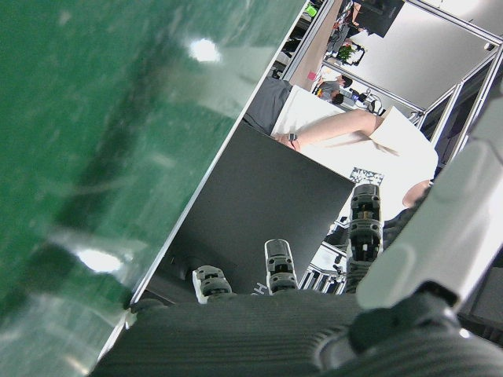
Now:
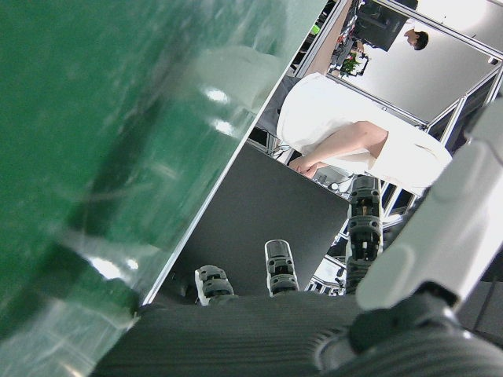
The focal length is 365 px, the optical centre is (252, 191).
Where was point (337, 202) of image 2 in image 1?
[338, 182]
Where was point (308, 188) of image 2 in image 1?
[308, 167]
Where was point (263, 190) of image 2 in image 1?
[259, 171]
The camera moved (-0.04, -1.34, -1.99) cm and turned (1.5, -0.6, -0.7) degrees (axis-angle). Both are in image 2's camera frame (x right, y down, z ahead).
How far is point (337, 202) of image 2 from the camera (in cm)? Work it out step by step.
In image 1: (338, 182)
Lens distortion: small
Corrected for the turn = (338, 182) rotated by (-1.5, 0.6, 0.7) degrees = (342, 193)
Parallax in y = 193 - 202 = -9 px, too small to triangulate
Depth by eye ≈ 53.0 cm
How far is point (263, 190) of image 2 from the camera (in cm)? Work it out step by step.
In image 1: (259, 171)
Lens distortion: small
Corrected for the turn = (259, 171) rotated by (-1.5, 0.6, 0.7) degrees = (263, 181)
Parallax in y = 181 - 190 = -9 px, too small to triangulate
Depth by eye ≈ 55.5 cm
